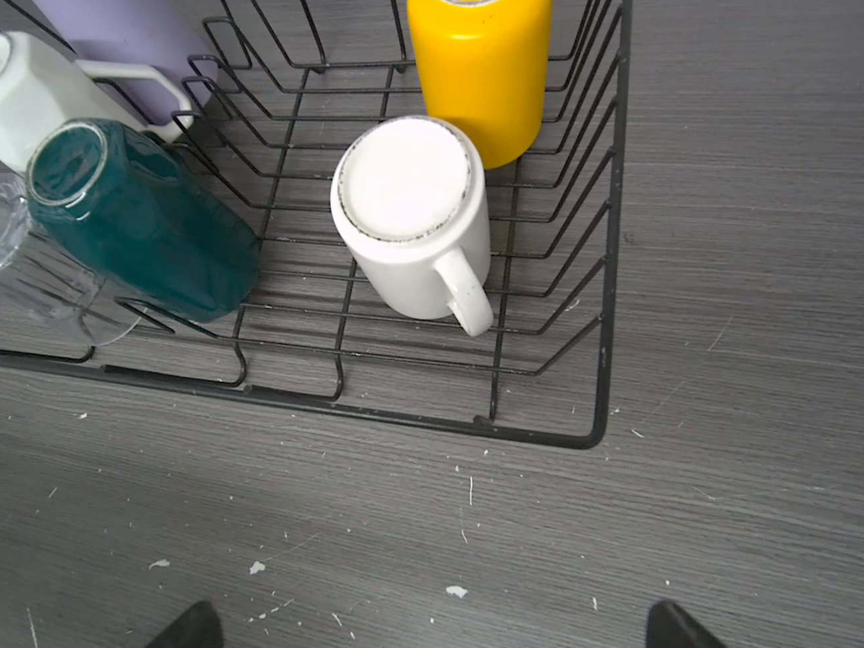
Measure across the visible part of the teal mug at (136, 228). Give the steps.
Real size ≈ 7.1 cm
Endpoints: (103, 273), (184, 165)
Apparent size = √((184 - 103)² + (273 - 165)²) = 135 px
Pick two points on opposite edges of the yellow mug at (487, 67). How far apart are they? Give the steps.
Real size ≈ 7.6 cm
Endpoints: (416, 67), (546, 67)
Apparent size = 546 - 416 = 130 px
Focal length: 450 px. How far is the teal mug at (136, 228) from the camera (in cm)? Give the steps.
Distance = focal length × real size / apparent size = 450 × 7.1 / 135 = 23.7 cm
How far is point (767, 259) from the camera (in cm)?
29.4
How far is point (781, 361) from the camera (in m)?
0.276
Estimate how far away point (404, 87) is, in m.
0.366
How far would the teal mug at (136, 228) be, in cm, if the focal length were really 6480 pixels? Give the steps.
Distance = focal length × real size / apparent size = 6480 × 7.1 / 135 = 340.8 cm
